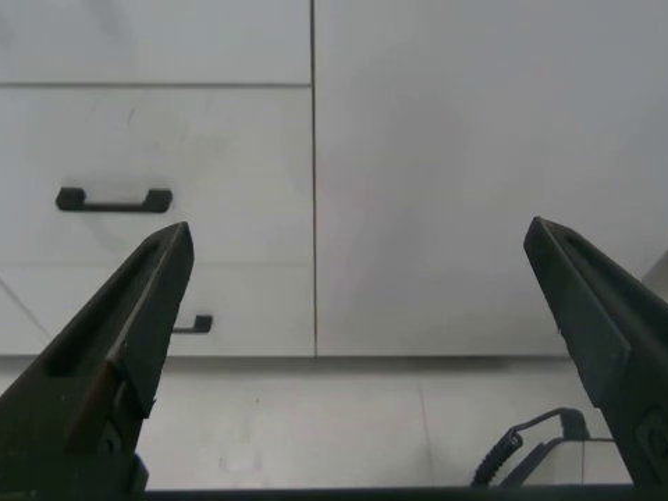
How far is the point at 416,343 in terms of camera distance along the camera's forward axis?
0.685 meters

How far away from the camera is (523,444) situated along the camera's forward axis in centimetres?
71.9

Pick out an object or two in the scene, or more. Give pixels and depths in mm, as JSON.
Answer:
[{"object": "drawer fronts", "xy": [107, 139], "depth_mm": 381}, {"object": "closed door", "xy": [512, 166], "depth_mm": 423}]

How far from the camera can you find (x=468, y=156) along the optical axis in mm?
412

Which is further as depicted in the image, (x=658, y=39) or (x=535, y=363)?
(x=535, y=363)

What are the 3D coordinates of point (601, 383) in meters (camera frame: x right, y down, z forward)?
(0.056, 0.028, 0.095)

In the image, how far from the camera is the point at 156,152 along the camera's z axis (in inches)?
15.47

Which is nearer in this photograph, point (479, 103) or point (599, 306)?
point (599, 306)

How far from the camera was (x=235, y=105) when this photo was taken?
36.1 centimetres

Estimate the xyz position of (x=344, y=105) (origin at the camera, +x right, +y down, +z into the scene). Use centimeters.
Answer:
(0.8, -11.5, 36.5)

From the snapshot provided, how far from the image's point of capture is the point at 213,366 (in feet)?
2.580

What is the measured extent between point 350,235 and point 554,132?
21.4cm

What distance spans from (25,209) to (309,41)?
1.057 ft

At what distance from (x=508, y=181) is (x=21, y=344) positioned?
672 millimetres

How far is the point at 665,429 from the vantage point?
0.078 m

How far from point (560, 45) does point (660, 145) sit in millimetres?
160

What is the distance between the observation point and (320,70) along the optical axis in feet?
1.120
